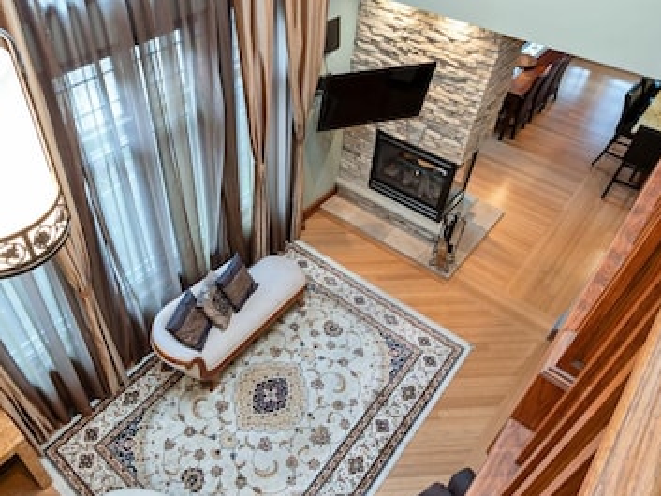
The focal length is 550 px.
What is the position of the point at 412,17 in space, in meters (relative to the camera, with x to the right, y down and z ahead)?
(0.59, -1.71, 4.04)

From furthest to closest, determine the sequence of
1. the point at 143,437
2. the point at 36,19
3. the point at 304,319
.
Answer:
the point at 304,319 > the point at 143,437 > the point at 36,19

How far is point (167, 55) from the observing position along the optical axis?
9.20 ft

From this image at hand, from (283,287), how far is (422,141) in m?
1.83

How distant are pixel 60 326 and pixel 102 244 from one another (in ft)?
1.87

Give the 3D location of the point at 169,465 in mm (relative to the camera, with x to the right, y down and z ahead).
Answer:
(-1022, 1354, 3413)

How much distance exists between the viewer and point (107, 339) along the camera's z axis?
3332mm

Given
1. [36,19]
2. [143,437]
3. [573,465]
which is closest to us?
[573,465]

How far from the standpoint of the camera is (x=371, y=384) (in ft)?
13.1

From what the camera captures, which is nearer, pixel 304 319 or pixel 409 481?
pixel 409 481

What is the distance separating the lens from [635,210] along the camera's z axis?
2.58 meters

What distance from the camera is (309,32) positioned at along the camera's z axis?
3606 millimetres

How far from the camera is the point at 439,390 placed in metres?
4.03

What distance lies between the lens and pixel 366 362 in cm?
411

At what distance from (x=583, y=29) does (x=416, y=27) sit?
1.23 meters

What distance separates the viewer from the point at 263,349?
407cm

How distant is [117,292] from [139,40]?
157 cm

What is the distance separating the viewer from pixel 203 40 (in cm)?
293

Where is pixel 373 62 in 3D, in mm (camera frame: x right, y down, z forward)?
(337, -1532, 4485)

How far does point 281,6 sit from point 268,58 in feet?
1.13

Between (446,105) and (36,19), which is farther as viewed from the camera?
(446,105)

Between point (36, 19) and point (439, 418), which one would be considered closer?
point (36, 19)

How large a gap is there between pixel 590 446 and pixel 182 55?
276 centimetres
